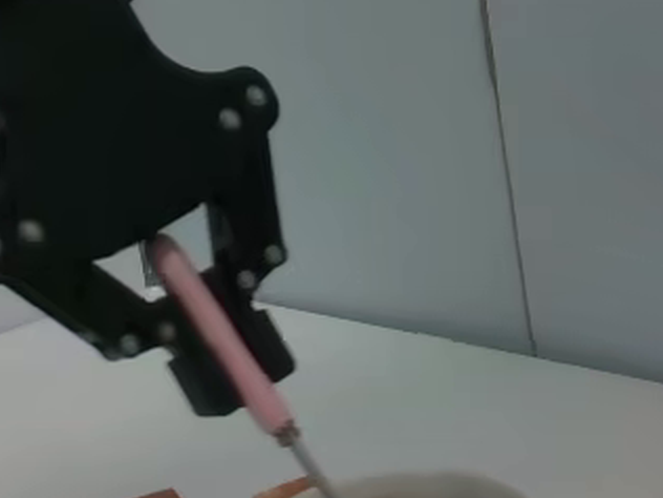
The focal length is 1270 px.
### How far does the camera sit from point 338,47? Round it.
0.80 meters.

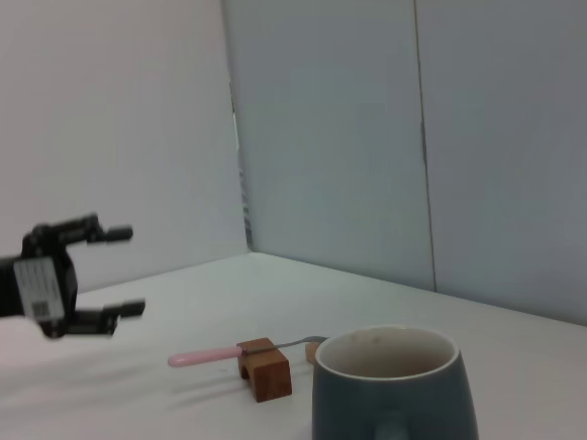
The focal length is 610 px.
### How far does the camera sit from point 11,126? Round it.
0.84 meters.

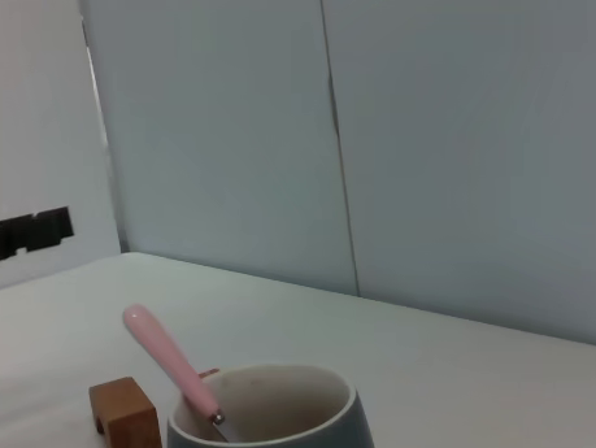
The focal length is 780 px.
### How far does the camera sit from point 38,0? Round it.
0.93 meters.

